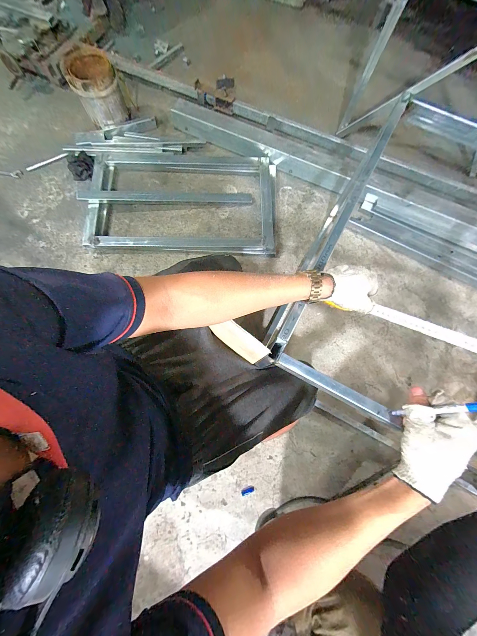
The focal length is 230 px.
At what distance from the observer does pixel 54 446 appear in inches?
7.62

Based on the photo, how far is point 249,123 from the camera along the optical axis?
0.91 meters

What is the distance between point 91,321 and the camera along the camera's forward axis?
0.845 feet

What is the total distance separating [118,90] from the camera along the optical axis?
2.726ft

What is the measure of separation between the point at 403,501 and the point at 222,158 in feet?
3.56

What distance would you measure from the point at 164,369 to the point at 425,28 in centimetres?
121.4

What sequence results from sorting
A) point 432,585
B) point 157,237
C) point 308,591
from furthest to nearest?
point 157,237 → point 432,585 → point 308,591

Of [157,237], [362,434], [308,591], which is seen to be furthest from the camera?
[157,237]

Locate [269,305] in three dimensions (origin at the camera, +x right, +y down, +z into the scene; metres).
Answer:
(0.049, -0.017, 0.380)

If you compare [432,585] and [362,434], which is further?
[362,434]

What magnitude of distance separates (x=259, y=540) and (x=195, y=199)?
0.98 meters

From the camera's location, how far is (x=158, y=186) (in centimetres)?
91.3

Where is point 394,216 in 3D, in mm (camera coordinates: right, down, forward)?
(556, -355, 877)

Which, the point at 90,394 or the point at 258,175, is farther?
the point at 258,175

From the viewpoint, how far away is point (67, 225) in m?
0.85

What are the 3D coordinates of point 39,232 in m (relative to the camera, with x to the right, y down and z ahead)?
(-0.755, -0.315, 0.854)

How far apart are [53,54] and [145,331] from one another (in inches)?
56.90

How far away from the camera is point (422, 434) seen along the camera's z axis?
1.009ft

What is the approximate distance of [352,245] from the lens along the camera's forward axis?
2.873 ft

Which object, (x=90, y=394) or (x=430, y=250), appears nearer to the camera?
(x=90, y=394)

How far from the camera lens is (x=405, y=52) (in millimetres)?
810

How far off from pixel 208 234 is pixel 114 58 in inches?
36.04

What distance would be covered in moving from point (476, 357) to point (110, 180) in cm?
144.3
